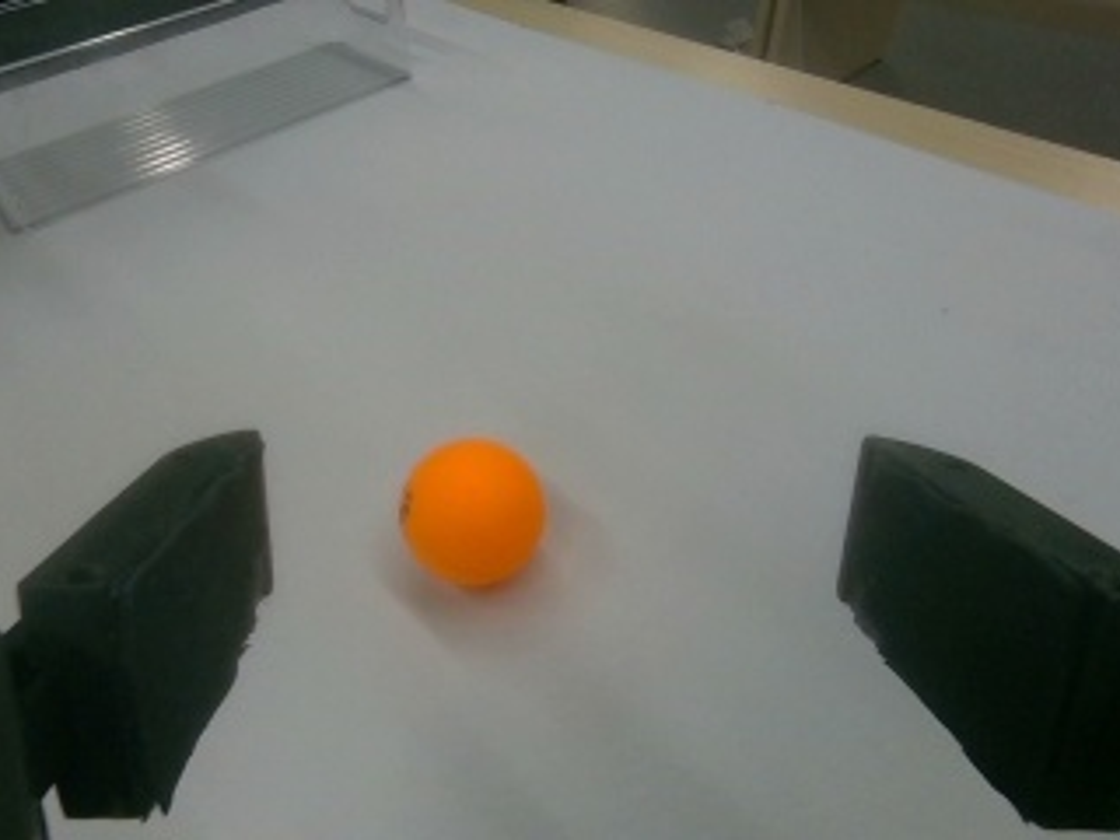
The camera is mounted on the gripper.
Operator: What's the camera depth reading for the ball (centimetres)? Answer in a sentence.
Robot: Its depth is about 19.9 centimetres.
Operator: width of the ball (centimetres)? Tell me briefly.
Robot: Roughly 4.0 centimetres.
